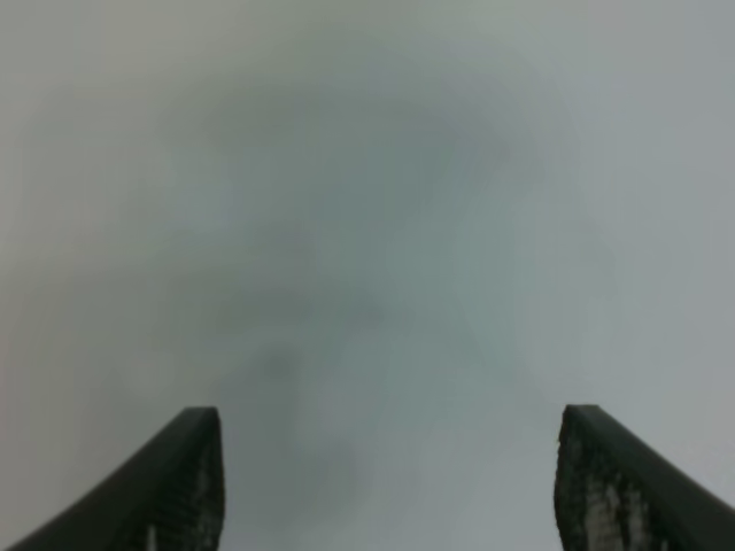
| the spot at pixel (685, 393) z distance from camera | 29.8 centimetres. |
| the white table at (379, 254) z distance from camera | 31.6 centimetres. |
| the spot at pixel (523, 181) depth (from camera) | 33.1 centimetres. |
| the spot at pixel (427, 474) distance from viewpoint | 28.3 centimetres. |
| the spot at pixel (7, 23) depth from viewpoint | 35.0 centimetres. |
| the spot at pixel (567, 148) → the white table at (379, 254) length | 10.7 centimetres. |
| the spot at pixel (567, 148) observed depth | 33.8 centimetres. |
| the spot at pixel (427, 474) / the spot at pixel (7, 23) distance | 29.7 centimetres. |
